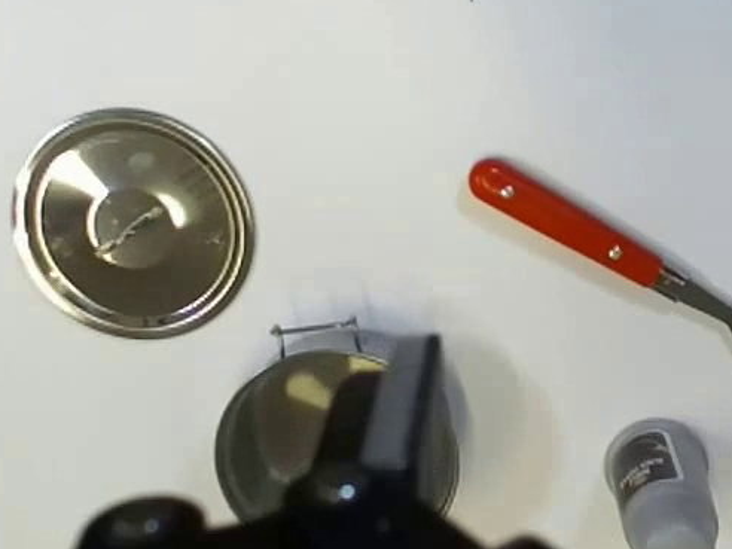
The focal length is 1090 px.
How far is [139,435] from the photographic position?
1.694 feet

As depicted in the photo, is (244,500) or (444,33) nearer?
(444,33)

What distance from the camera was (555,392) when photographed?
473 mm

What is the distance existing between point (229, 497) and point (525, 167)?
0.611 feet

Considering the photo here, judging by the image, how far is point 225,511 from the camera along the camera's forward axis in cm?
52.3

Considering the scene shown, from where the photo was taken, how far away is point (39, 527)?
0.54 metres

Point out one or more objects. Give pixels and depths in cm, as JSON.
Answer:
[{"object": "red-handled fork", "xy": [670, 278], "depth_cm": 43.9}]

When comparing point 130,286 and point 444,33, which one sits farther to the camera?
point 130,286

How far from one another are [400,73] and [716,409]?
199 millimetres

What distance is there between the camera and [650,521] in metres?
0.41

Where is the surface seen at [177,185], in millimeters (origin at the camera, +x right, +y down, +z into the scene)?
(-76, -37, 469)

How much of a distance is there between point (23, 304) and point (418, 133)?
19.2 centimetres

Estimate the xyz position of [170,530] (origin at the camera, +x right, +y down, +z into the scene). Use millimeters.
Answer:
(-19, 25, 111)

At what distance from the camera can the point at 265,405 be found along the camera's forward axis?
0.47m

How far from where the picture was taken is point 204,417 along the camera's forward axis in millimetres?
507

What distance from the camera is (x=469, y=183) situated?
17.40 inches

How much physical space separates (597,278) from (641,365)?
44 millimetres
